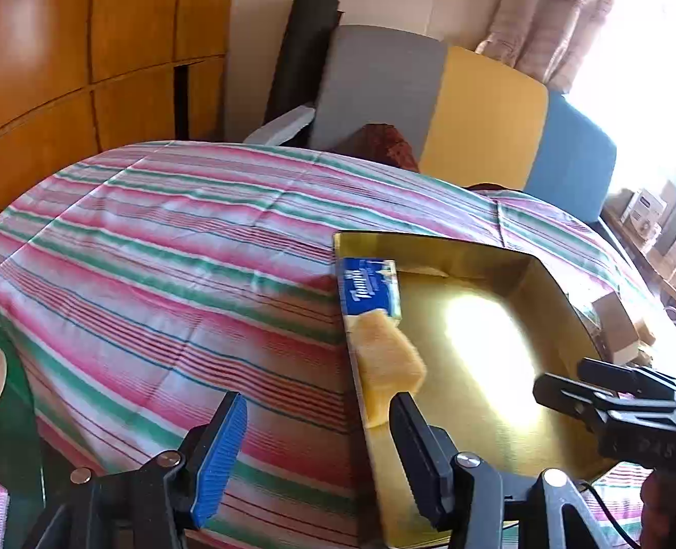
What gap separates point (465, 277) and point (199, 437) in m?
0.358

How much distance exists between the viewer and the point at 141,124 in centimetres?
78.5

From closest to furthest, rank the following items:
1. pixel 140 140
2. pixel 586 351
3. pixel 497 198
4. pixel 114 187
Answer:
pixel 586 351, pixel 114 187, pixel 497 198, pixel 140 140

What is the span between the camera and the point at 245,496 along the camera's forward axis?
0.160 meters

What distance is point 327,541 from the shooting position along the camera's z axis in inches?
5.83

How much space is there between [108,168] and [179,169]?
0.175 meters

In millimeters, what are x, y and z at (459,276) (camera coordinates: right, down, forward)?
(151, -1, 369)

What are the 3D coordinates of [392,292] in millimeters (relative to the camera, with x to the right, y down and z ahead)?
(49, 16, 278)

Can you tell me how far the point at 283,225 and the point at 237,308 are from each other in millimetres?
144

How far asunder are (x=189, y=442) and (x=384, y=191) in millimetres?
483

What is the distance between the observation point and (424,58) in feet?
2.712

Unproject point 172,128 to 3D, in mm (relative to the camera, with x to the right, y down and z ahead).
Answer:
(-590, -561, 952)

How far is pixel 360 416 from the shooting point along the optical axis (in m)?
0.166

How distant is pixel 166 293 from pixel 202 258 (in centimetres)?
6.1

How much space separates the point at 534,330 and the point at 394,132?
80.7 centimetres

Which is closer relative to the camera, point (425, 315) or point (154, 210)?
point (425, 315)

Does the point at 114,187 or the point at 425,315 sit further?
the point at 114,187

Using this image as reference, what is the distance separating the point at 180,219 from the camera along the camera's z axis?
0.373 meters

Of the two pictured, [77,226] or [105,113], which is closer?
[77,226]

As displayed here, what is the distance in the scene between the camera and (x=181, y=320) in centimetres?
25.7

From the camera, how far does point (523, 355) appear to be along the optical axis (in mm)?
295

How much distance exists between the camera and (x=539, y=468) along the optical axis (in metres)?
0.198

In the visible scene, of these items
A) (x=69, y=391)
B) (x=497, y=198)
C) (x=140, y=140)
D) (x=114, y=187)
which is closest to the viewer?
(x=69, y=391)
